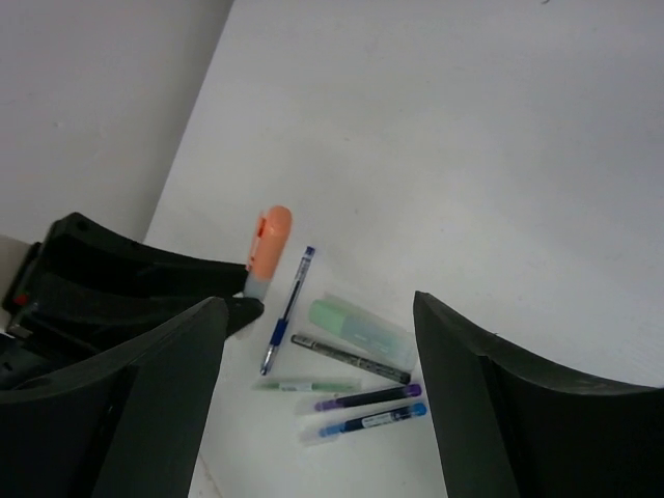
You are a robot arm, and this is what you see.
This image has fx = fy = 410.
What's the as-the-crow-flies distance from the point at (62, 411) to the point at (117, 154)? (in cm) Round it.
76
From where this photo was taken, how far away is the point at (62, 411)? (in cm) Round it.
6
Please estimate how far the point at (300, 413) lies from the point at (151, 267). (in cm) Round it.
22
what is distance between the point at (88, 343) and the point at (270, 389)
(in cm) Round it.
25
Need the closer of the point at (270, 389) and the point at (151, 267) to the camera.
point at (151, 267)
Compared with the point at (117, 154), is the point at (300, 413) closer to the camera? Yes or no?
Yes
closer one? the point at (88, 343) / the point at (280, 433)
point at (88, 343)
